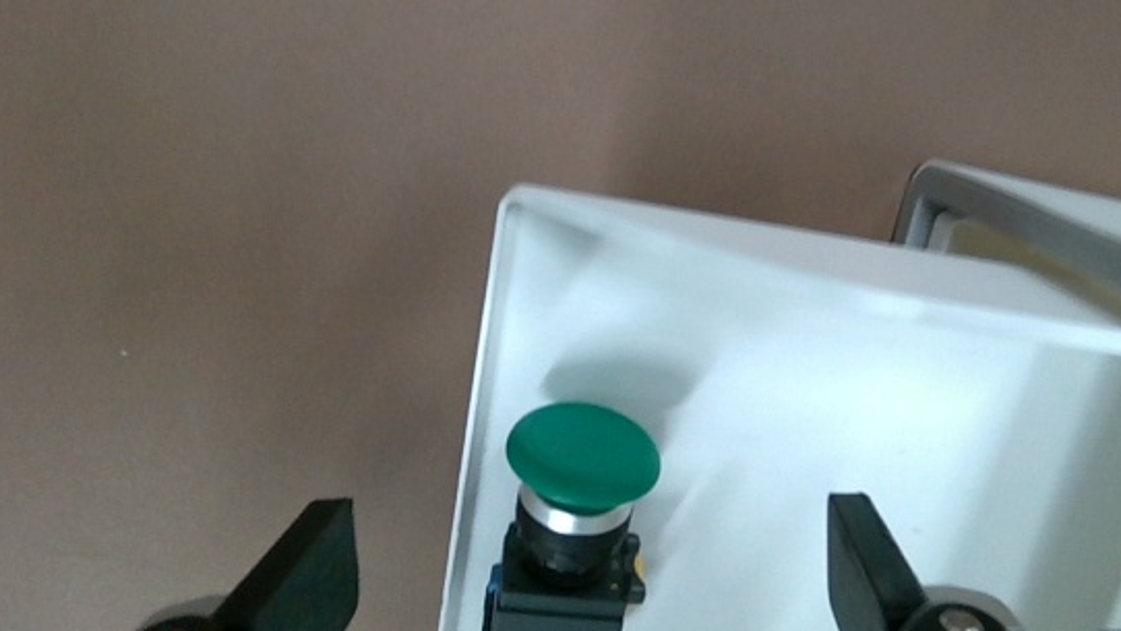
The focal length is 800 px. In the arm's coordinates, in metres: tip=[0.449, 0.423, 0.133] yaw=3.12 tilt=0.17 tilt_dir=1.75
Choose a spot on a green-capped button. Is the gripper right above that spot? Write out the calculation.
Green-capped button: at (582, 454)
Spot straight below the gripper: (593, 433)
Gap right in the picture ≈ -0.002 m
Gap up in the picture ≈ -0.003 m
Picture right, in the arm's axes = (cos(yaw), sin(yaw)) = (cos(3.12), sin(3.12)) = (-1.000, 0.022)
Picture up, in the arm's axes = (-sin(yaw), cos(yaw)) = (-0.022, -1.000)
Move = gap right × picture right + gap up × picture up = -0.002 × (-1.000, 0.022) + (-0.003) × (-0.022, -1.000) = (0.002, 0.003) m
Goal = tip + move = (0.449, 0.423) + (0.002, 0.003) = (0.451, 0.426) m
Length of the move = √(0.002² + 0.003²) = 0.004 m
Lined up (within 0.02 m)? 0.004 < 0.02, so yes
